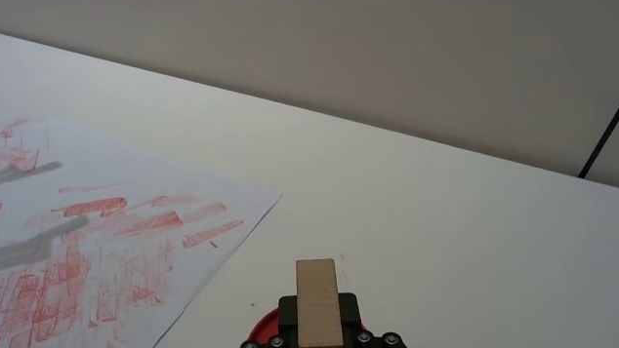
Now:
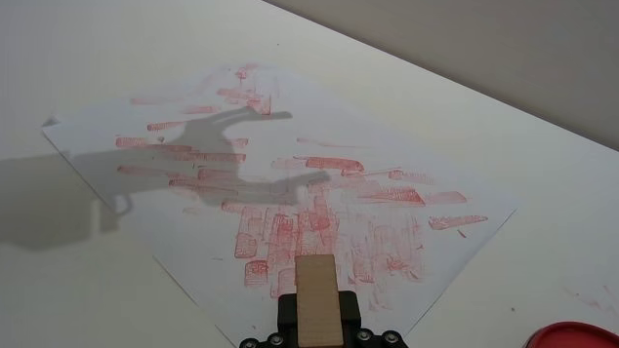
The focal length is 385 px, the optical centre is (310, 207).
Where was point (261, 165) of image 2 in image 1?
[13, 227]
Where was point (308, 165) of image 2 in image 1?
[66, 215]
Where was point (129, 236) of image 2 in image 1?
out of view
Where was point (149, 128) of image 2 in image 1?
out of view
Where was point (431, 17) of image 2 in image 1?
[200, 36]
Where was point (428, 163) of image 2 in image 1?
[194, 181]
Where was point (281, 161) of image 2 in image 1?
[37, 217]
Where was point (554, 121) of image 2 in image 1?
[328, 110]
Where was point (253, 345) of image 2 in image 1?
on the gripper
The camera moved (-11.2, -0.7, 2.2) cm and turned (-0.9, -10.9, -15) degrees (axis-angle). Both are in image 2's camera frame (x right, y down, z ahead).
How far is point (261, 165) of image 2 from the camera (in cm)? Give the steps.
Match in image 1: (13, 227)
Lens distortion: small
Without the rotation = (13, 227) rotated by (0.9, 10.9, 15) degrees = (120, 159)
Shift in x = 120 - 261 = -141 px
Pixels from centre = 120 - 310 = -190 px
Depth = (focal length × move right - pixels from centre × move ahead) / shift = (385 × (-11.2) - (-190) × 2.2) / (-141) = (-4312 - (-418)) / (-141) = -3894 / (-141) = 27.6 cm
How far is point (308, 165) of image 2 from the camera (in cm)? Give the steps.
Match in image 1: (66, 215)
Lens distortion: small
Without the rotation = (66, 215) rotated by (0.9, 10.9, 15) degrees = (164, 160)
Shift in x = 164 - 308 = -144 px
Pixels from centre = 164 - 310 = -146 px
Depth = (focal length × move right - pixels from centre × move ahead) / shift = (385 × (-11.2) - (-146) × 2.2) / (-144) = (-4312 - (-321.2)) / (-144) = -3990.8 / (-144) = 27.7 cm
